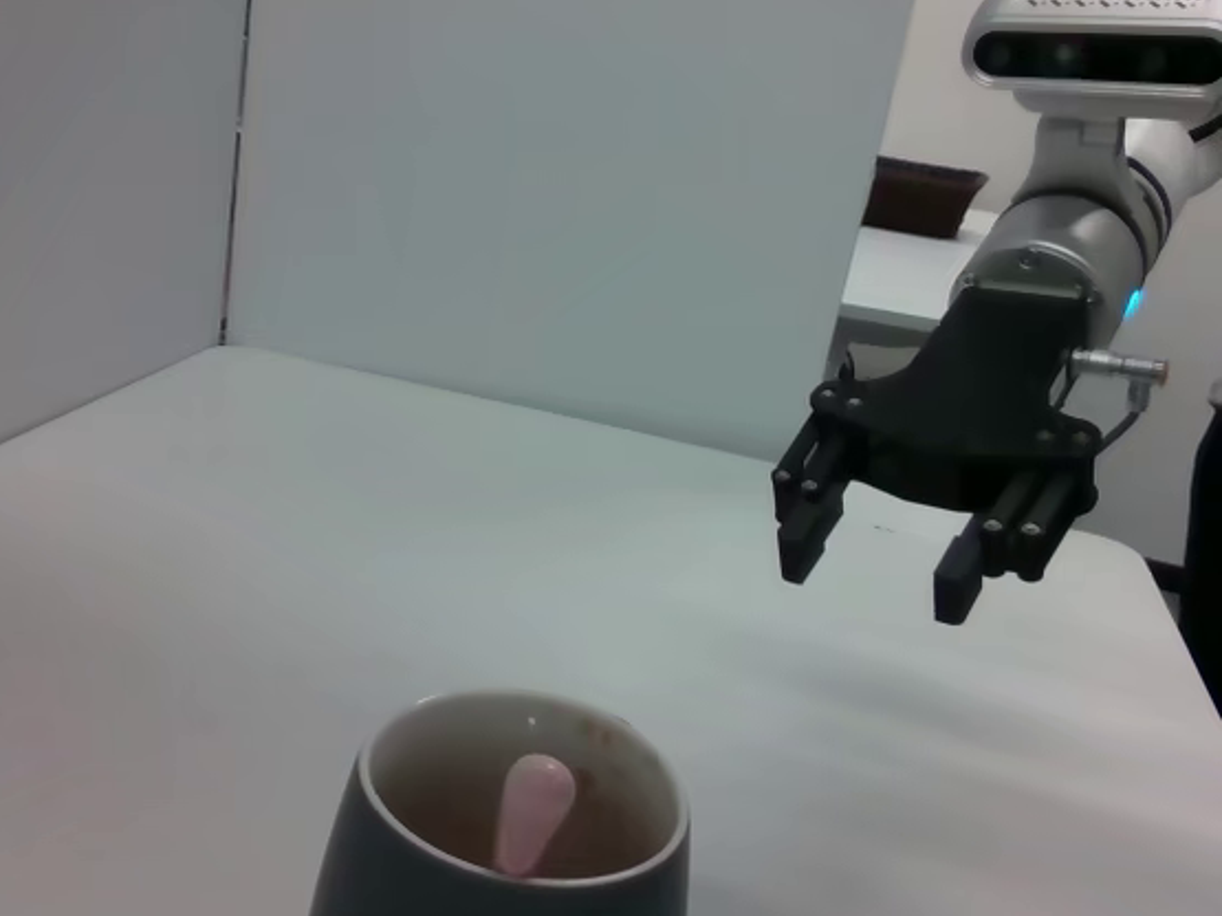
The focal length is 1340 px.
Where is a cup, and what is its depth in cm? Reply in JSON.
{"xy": [500, 868], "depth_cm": 28.2}
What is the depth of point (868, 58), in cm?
76.8
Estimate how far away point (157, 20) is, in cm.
73.7
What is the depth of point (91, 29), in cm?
67.9
